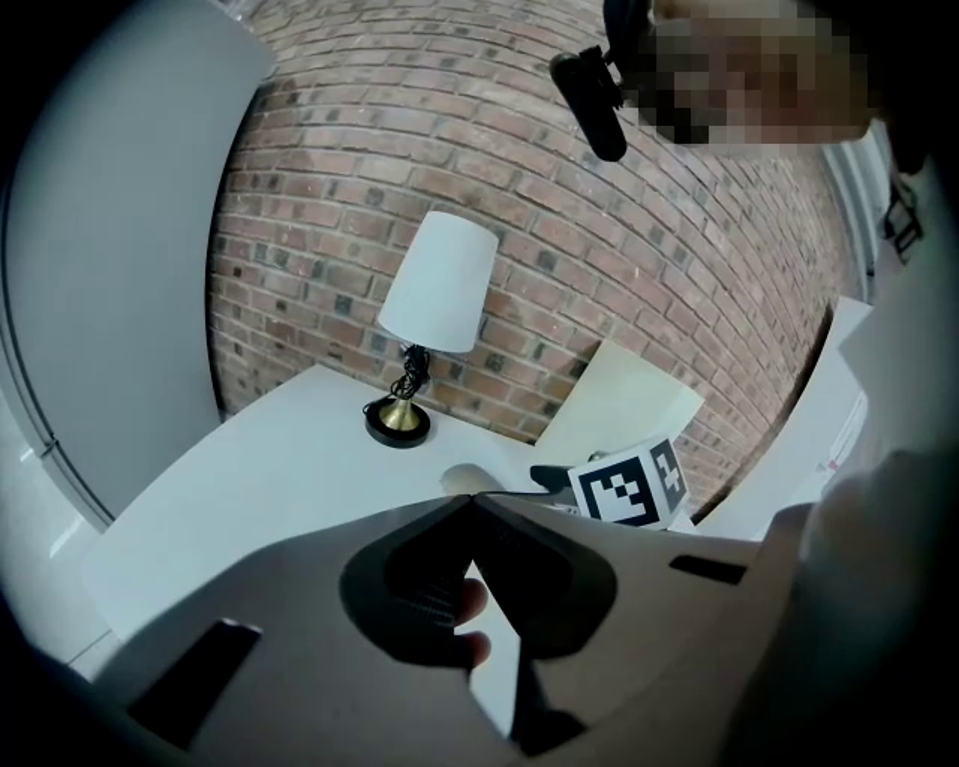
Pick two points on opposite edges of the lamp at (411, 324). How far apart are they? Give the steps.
Actual size ≈ 13.8 cm
Endpoints: (380, 311), (467, 350)
Size in pixels = √((467 - 380)² + (350 - 311)²) = 95 px
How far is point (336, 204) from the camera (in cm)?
35.1
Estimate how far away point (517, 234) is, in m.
0.385
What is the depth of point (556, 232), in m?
0.379
